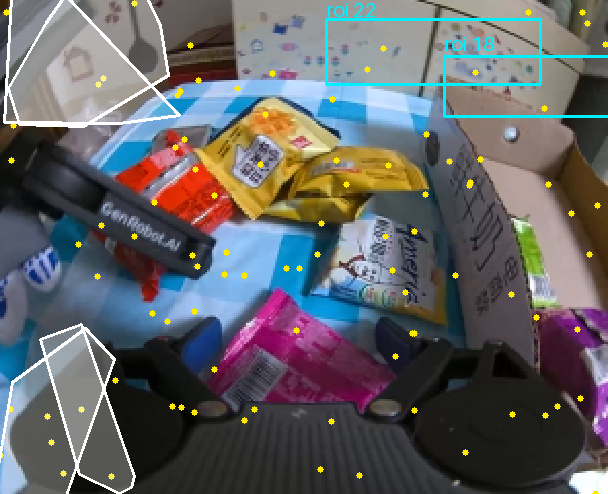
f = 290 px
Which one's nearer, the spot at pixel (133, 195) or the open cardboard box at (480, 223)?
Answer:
The spot at pixel (133, 195) is nearer the lens.
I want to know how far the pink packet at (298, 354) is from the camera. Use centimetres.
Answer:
14.1cm from the camera.
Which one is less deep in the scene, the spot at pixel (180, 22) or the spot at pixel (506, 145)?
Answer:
the spot at pixel (506, 145)
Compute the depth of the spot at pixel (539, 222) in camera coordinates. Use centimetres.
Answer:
Maybe 20.3cm.
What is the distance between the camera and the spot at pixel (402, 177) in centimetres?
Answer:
Somewhere near 16.1cm.
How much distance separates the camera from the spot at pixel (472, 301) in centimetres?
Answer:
Close to 14.8cm.
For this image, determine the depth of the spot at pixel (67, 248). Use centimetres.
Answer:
About 19.0cm from the camera.
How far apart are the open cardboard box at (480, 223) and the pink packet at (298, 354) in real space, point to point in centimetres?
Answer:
They're about 12.4cm apart.
